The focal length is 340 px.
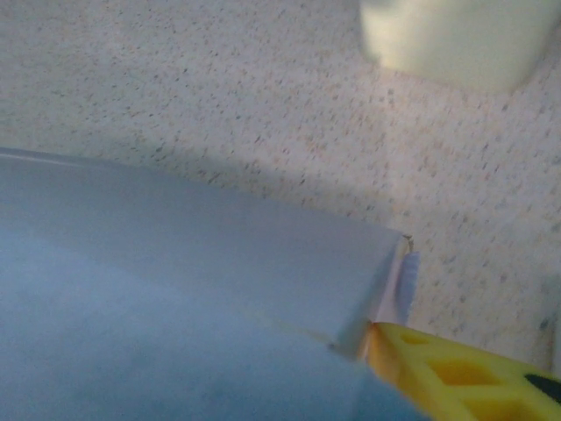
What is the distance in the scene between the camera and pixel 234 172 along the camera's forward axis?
0.753ft

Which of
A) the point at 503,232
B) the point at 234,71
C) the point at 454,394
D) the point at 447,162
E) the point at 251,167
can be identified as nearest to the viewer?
the point at 454,394

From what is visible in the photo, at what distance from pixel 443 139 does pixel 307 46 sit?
136mm

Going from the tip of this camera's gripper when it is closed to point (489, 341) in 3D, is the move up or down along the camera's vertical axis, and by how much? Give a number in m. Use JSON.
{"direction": "down", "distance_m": 0.024}

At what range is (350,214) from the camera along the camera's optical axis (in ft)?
0.656

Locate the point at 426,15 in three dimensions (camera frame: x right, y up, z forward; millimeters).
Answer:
(85, 117, 200)

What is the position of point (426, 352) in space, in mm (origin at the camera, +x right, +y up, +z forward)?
(31, -29, 72)

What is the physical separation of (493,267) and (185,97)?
243 millimetres

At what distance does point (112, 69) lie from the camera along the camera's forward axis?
311 millimetres

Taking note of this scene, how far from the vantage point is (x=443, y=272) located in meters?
0.175

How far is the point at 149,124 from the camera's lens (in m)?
0.266

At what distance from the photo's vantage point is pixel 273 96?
0.257 meters

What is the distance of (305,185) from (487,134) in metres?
0.116

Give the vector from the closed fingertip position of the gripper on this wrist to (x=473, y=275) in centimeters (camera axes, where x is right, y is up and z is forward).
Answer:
(9.6, 0.3, 7.9)

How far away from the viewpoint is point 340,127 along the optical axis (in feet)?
0.761

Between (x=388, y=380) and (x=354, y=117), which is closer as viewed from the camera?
(x=388, y=380)

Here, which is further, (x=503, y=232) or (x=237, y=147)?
(x=237, y=147)

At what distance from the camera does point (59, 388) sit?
6.1 cm

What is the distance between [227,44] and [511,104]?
224 millimetres

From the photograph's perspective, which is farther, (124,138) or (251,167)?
(124,138)

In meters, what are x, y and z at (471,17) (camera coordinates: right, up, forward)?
(0.105, 0.109, 0.188)

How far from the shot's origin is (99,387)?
0.209 feet

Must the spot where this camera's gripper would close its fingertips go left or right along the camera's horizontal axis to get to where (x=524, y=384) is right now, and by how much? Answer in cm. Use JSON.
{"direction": "right", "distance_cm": 4.1}

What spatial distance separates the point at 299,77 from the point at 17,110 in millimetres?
256

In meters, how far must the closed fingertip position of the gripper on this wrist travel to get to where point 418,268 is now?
0.110

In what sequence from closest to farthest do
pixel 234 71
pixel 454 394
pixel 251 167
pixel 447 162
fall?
1. pixel 454 394
2. pixel 447 162
3. pixel 251 167
4. pixel 234 71

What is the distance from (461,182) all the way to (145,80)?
0.854 ft
